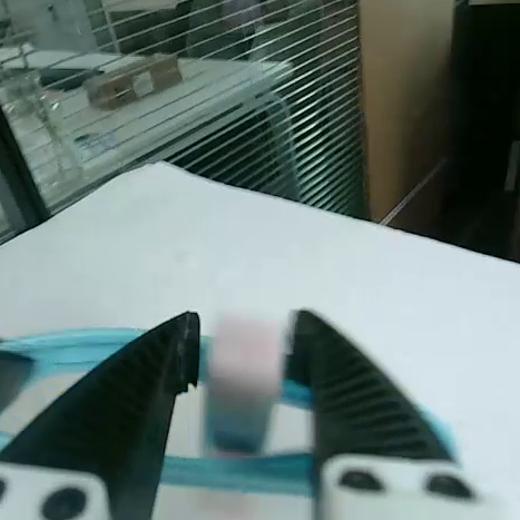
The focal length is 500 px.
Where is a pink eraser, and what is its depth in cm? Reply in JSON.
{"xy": [247, 350], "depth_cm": 12.6}
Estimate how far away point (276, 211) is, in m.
0.529
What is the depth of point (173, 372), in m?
0.115
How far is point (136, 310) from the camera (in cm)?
43.7
